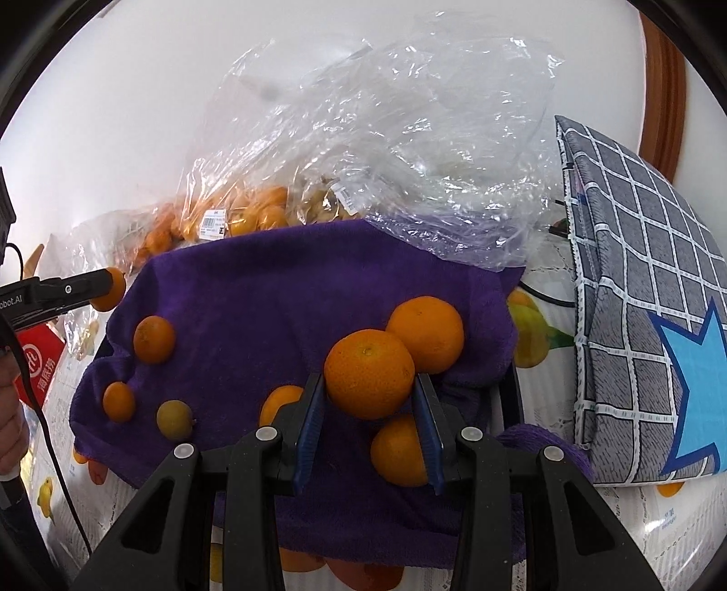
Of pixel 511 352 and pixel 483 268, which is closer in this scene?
pixel 511 352

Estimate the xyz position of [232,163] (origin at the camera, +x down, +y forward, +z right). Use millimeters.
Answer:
(-176, 276, -166)

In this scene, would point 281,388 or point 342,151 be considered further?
point 342,151

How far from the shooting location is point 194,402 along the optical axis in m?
0.160

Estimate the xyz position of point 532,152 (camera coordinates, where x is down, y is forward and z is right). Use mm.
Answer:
(-109, 148, 113)

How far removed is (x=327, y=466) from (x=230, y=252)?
195mm

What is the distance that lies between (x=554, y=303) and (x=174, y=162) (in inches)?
20.48

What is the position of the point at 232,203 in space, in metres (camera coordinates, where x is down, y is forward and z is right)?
(-0.119, 0.274, -0.155)

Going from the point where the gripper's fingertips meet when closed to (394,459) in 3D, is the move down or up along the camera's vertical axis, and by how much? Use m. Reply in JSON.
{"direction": "down", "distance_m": 0.026}

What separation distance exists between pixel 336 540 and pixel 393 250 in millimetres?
177

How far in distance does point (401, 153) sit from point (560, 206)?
180mm

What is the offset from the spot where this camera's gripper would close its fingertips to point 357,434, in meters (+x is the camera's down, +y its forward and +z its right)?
(0.027, 0.003, -0.007)

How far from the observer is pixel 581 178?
0.162 meters

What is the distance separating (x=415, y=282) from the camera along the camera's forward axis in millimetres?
187

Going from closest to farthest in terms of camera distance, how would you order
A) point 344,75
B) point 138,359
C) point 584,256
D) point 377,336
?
1. point 377,336
2. point 584,256
3. point 138,359
4. point 344,75

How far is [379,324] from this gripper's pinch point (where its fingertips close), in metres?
0.058

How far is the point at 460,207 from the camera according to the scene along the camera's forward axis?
0.185 metres

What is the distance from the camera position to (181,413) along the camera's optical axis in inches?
5.41

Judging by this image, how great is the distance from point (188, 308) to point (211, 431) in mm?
130

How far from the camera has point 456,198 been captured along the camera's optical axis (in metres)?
0.189

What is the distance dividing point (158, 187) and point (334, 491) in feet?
1.677

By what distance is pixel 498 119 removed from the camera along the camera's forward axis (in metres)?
0.141

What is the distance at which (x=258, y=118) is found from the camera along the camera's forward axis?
0.248 meters

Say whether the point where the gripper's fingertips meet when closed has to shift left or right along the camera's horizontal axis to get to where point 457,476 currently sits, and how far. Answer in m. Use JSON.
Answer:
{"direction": "right", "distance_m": 0.023}

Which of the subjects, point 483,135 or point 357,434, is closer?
point 357,434

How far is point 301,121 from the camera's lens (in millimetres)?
248

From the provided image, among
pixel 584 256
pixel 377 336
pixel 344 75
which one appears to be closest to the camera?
pixel 377 336
